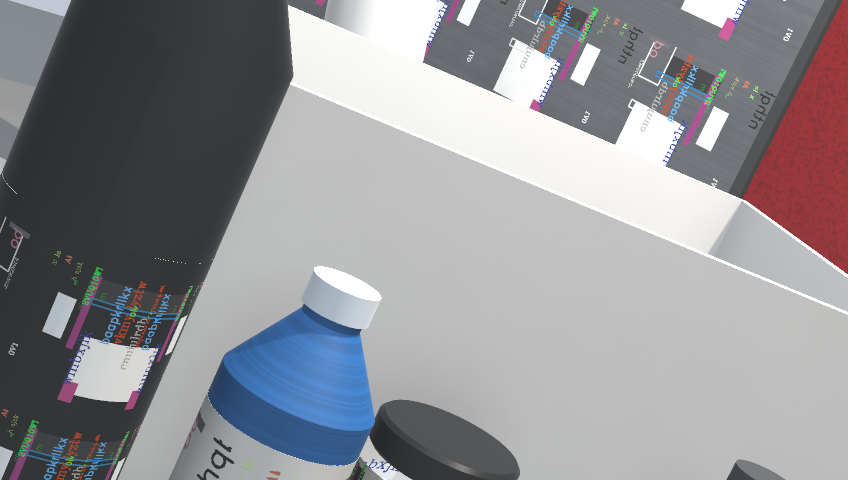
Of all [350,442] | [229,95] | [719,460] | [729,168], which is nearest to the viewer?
[229,95]

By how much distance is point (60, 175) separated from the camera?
0.595m

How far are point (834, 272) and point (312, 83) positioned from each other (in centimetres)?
32.9

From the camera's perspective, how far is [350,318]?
2.148ft

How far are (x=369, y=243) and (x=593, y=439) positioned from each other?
14.8cm

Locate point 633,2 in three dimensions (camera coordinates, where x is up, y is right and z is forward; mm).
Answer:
(187, 165, 1285)

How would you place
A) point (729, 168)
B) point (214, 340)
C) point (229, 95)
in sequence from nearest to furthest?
1. point (229, 95)
2. point (214, 340)
3. point (729, 168)

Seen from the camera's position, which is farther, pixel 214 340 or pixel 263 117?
pixel 214 340

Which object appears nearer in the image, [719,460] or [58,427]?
[58,427]

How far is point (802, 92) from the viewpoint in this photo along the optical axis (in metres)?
2.091

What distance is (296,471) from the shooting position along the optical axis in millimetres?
649

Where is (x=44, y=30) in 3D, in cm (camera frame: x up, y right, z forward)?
(70.8, -128.3, 553.1)

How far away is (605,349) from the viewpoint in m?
0.759

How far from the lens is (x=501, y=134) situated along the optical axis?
1028 mm

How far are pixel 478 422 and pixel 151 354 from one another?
18.9 centimetres

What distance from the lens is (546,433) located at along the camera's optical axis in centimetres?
76.7

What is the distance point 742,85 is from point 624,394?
51.9cm

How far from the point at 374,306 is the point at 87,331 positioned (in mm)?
118

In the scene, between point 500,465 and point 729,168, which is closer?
point 500,465

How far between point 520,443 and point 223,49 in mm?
269

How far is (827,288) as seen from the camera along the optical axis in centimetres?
93.6

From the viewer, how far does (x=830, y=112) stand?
2.061 meters

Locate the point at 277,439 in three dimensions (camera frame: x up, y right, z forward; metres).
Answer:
(-0.079, -0.058, 0.644)
